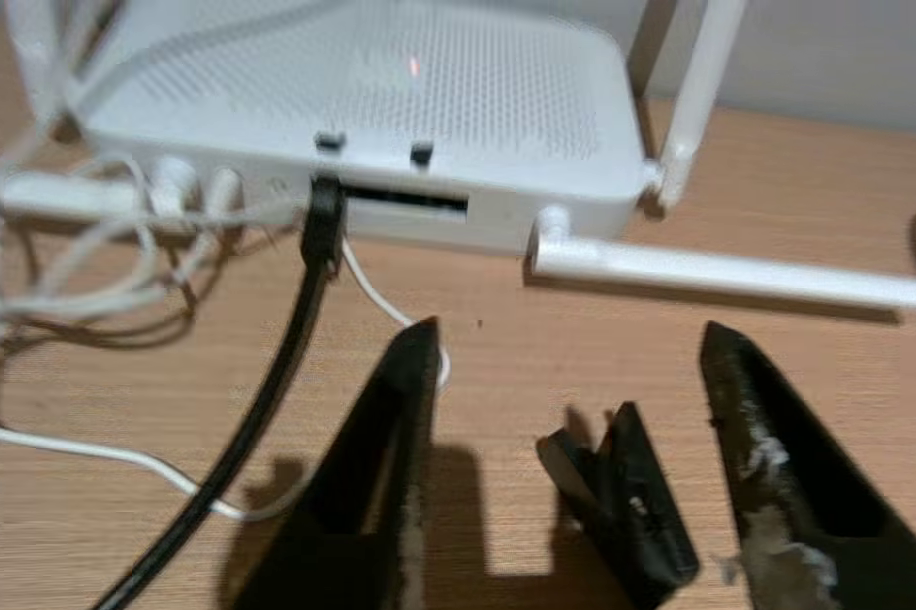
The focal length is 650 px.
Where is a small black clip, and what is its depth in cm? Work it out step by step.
Location: (611, 483)
Opposite edges: (596, 453), (658, 604)
Size in pixels = sqrt((658 - 596)^2 + (604 - 453)^2) = 163 px
Physical size: about 4.4 cm
Distance from the camera = focal length * physical size / size in pixels = 650 * 4.4 / 163 = 17.5 cm
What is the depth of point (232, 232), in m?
0.231
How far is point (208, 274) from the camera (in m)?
0.219
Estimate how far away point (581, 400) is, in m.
0.219
